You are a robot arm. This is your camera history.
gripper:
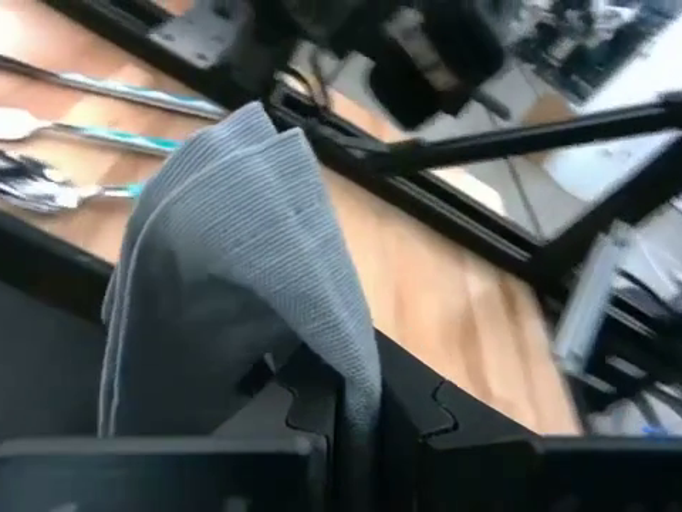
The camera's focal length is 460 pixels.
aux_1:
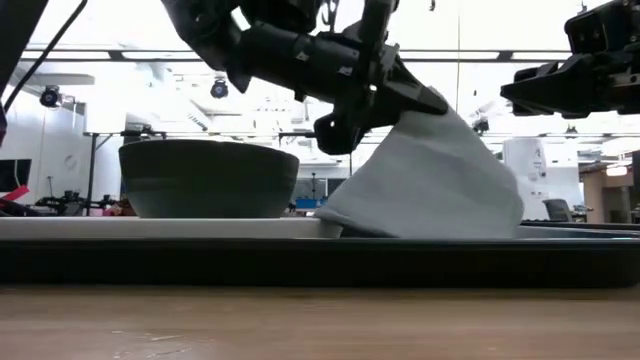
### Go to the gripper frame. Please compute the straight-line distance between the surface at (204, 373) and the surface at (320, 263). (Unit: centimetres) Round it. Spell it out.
Five centimetres.

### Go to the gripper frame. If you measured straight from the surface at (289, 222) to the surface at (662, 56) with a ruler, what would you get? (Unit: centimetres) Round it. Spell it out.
Three hundred fifty-seven centimetres.

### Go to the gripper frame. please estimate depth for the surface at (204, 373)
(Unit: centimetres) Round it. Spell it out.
Ten centimetres.

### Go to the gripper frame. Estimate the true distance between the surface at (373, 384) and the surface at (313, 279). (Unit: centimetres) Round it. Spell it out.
Two centimetres.

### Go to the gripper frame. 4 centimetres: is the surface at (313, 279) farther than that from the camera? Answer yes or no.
Yes.

